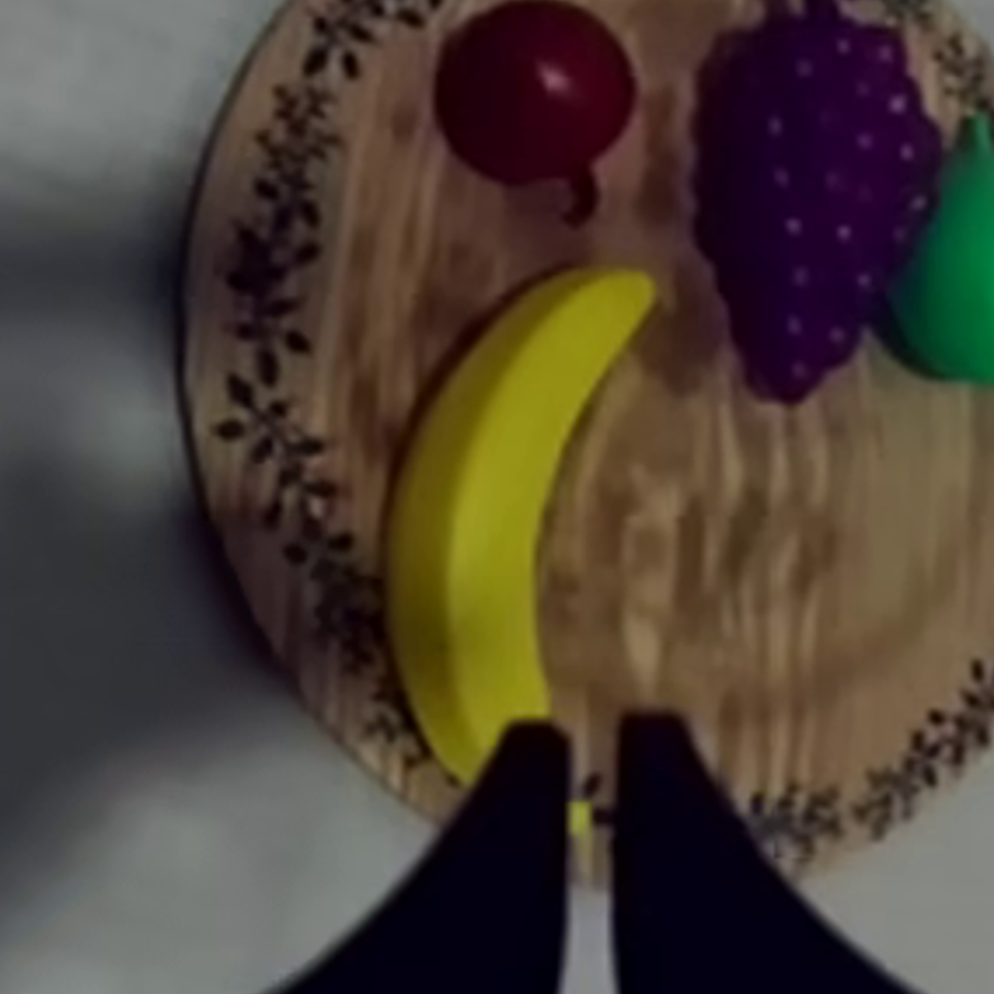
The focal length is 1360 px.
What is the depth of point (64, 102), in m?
0.297
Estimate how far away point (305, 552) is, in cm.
31.5
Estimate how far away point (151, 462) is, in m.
0.308
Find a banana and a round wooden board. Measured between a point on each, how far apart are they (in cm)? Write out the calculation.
Banana: at (503, 409), depth ~ 31.3 cm
Round wooden board: at (814, 556), depth ~ 39.7 cm
Gap across the image ~ 9.0 cm
Depth gap = 39.7 - 31.3 = 8.4 cm
Straight-line distance = sqrt(gap across the image**2 + depth gap**2) = sqrt(9.0**2 + 8.4**2) = 12.3 cm
